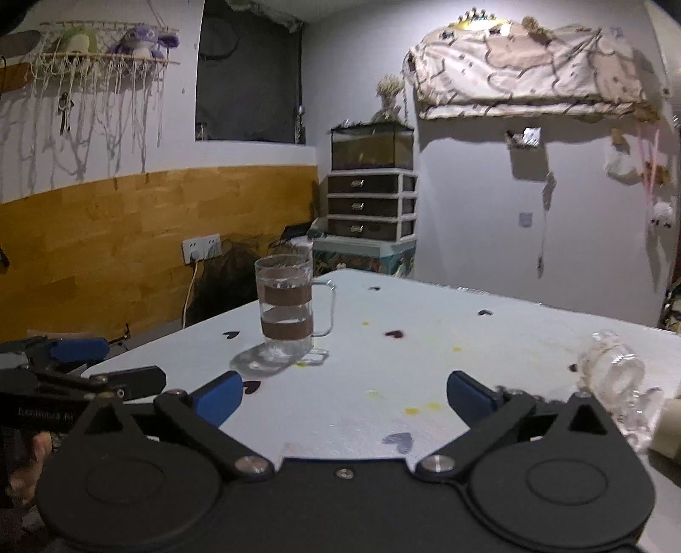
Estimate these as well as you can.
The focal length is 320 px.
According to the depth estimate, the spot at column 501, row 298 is 61.5 cm from the camera.
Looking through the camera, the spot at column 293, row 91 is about 139.1 cm away.
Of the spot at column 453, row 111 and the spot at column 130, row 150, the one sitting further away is the spot at column 453, row 111.
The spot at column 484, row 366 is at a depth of 38.8 cm.
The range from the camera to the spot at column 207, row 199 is 108.4 cm.
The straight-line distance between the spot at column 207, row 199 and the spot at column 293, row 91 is 80.5 cm.
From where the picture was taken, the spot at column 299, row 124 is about 145.8 cm away.
